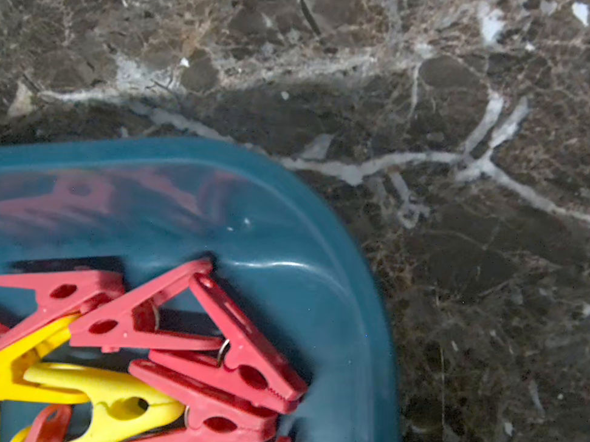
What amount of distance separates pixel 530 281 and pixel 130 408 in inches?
5.69

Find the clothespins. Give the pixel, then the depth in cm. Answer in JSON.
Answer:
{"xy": [188, 387], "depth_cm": 14.2}

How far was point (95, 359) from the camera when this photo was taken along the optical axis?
0.552 ft

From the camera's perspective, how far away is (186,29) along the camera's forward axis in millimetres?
192

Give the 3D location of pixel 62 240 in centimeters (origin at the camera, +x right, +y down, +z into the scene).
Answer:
(-7.8, 0.8, 16.6)

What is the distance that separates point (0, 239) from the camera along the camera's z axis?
16.8 cm

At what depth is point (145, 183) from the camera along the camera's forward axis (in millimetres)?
116

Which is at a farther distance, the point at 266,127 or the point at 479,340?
the point at 266,127

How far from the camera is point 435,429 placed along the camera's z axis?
126 mm

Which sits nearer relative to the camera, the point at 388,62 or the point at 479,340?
the point at 479,340

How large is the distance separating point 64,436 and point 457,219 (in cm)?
16.2

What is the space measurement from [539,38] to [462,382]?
116 mm

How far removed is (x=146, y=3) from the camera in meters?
0.202

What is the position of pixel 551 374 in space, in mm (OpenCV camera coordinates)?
(83, 47, 115)

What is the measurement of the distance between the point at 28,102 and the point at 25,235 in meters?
0.076

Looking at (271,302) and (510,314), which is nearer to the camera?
(510,314)

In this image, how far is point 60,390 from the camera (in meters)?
0.161

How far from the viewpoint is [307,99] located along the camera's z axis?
0.166 m
